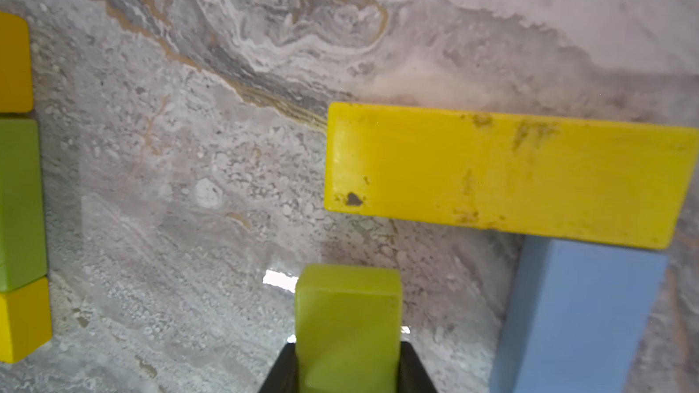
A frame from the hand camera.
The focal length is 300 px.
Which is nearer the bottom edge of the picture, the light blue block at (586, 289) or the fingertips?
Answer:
The fingertips are closer to the bottom edge than the light blue block at (586, 289).
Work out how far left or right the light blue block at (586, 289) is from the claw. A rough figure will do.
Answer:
6 centimetres to the right or so.
